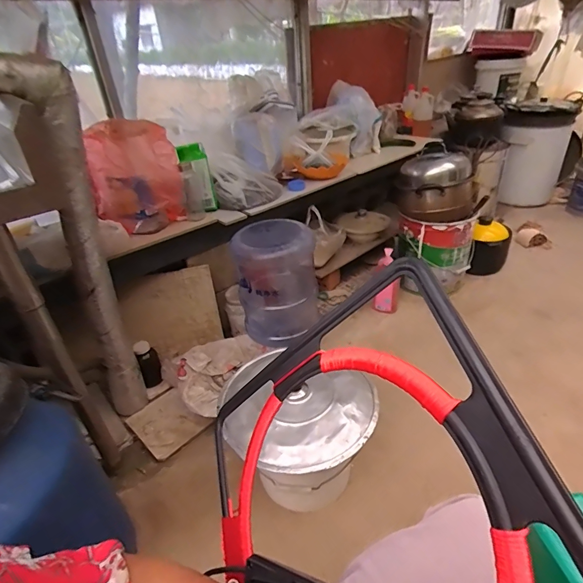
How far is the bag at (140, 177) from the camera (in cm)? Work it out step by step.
Endpoints: (134, 119), (133, 234)
Real size ≈ 31.9 cm
Size in pixels = √((134 − 133)² + (234 − 119)²) = 115 px
Focal length ≈ 390 px
Distance from the camera = focal length × real size ÷ size in pixels = 390 × 31.9 ÷ 115 = 108.2 cm
